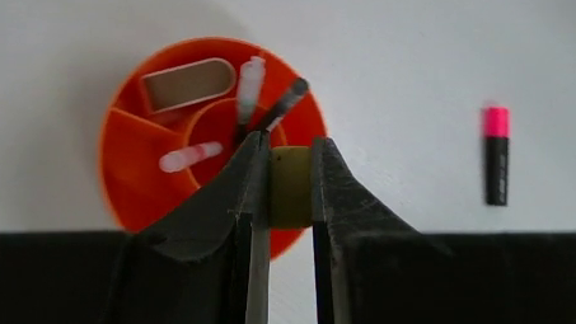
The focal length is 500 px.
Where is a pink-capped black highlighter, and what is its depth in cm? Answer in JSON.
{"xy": [496, 116], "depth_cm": 53.0}
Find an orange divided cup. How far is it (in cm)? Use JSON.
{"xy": [135, 140], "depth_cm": 33.0}
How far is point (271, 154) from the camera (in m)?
0.130
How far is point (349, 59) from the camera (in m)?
0.471
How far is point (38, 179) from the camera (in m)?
0.340
